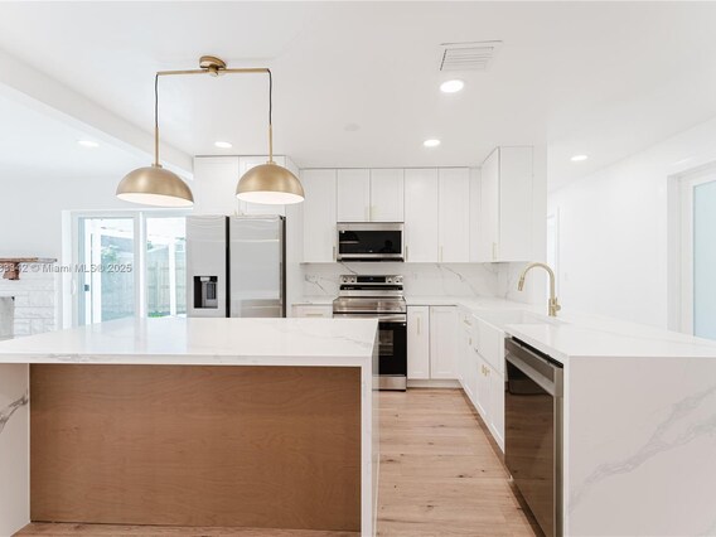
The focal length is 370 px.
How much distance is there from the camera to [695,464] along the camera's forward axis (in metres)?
1.34

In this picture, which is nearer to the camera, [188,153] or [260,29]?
[260,29]

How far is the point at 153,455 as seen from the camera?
173cm

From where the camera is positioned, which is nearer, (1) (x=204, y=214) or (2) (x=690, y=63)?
(2) (x=690, y=63)

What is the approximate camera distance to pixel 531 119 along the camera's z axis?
2.69m

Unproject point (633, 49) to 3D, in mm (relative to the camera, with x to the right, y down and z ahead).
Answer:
(1388, -1101, 1805)

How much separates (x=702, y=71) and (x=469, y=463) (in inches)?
106

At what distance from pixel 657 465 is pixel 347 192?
3408 mm

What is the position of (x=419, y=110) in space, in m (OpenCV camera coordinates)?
(0.43, -1.10, 2.56)

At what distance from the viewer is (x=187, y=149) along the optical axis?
354 centimetres

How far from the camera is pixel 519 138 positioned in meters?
3.10

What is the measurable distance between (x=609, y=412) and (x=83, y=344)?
6.92 feet

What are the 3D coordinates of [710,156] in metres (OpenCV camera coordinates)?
(2.64, -0.84, 2.66)

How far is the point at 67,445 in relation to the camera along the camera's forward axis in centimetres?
177

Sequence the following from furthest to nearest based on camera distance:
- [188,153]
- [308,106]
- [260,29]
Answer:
[188,153], [308,106], [260,29]

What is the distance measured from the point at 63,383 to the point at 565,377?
219cm

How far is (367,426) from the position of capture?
4.33 ft

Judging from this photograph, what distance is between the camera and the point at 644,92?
2.26 metres

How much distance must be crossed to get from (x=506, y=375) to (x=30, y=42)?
3.02 meters

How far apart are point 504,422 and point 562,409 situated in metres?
0.84

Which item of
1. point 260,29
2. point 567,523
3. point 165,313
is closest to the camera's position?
point 567,523

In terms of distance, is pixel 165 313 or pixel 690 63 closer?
pixel 690 63

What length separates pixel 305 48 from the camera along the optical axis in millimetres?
1872
